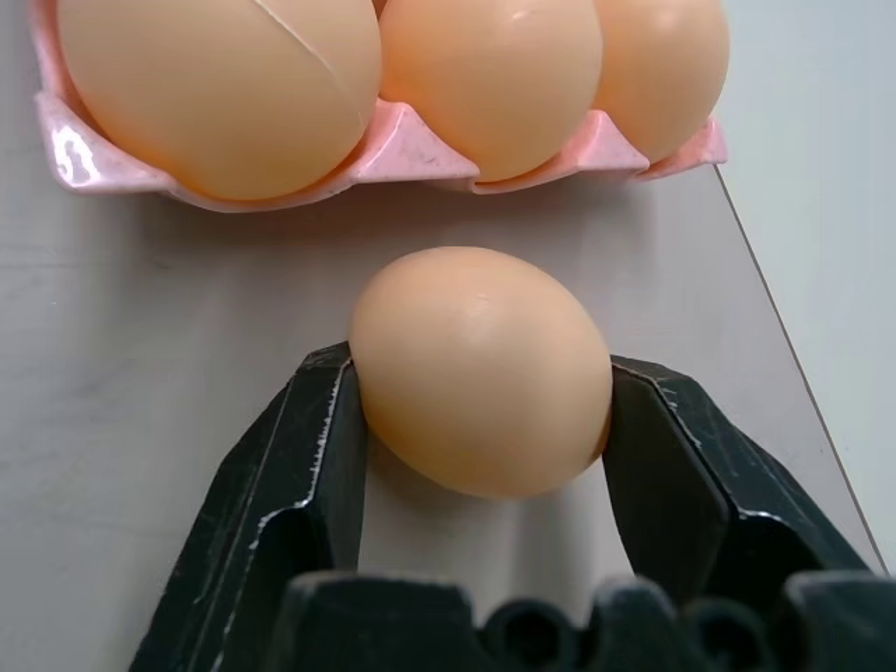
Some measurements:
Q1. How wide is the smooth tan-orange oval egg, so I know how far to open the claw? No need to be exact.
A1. My estimate is 4 centimeters.

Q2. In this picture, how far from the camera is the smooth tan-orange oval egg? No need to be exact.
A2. Approximately 8 centimeters.

